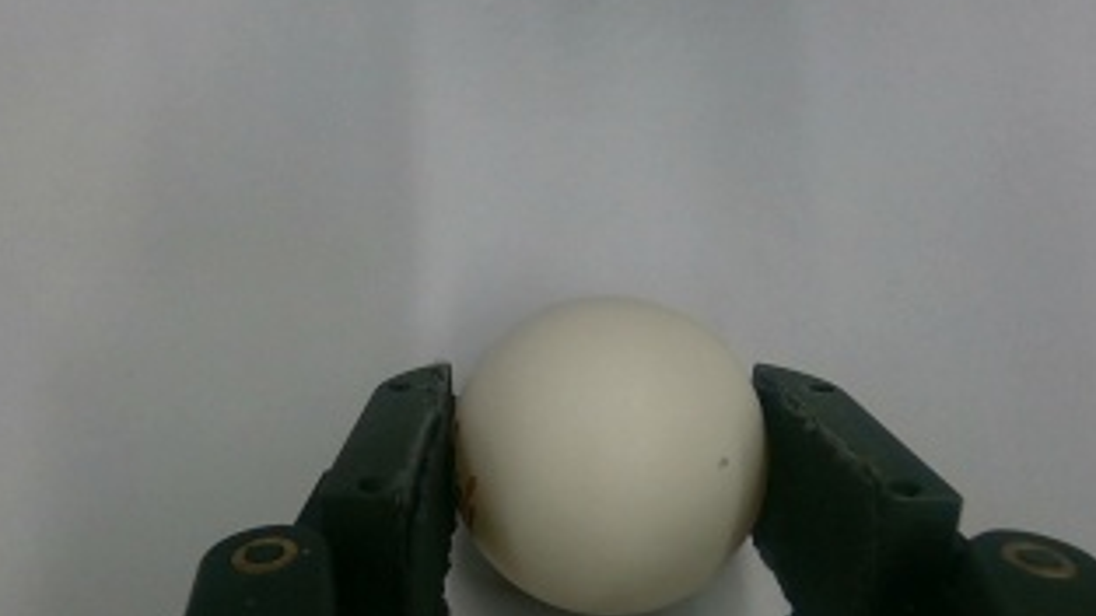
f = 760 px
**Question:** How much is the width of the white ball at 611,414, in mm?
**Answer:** About 34 mm.

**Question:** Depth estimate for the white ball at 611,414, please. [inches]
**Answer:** About 3.0 in.

